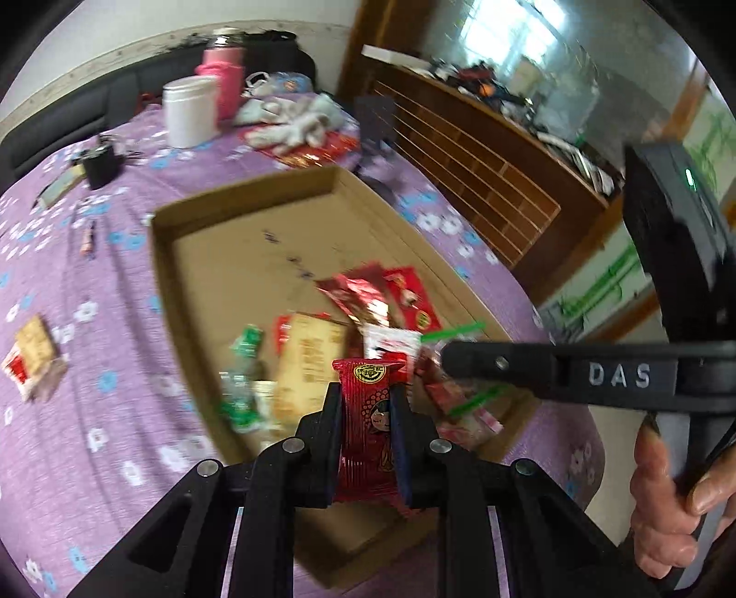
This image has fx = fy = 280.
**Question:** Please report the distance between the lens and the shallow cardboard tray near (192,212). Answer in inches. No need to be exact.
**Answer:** approximately 8 inches

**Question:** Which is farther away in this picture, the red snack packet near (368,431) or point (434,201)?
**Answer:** point (434,201)

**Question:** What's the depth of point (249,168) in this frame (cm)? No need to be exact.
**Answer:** approximately 30 centimeters

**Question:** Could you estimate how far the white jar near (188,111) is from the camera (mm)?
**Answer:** approximately 260 millimeters

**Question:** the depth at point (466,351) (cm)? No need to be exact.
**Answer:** approximately 13 centimeters

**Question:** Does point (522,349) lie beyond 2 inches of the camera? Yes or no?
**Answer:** yes

